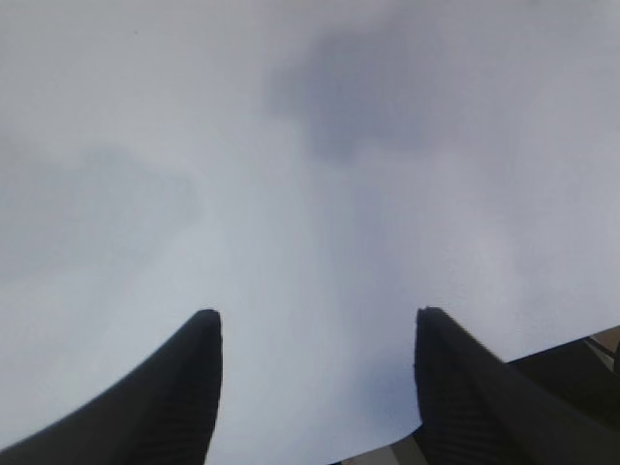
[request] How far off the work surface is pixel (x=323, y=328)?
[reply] Approx. 0.0 centimetres
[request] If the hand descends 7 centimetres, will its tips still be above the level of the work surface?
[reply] Yes
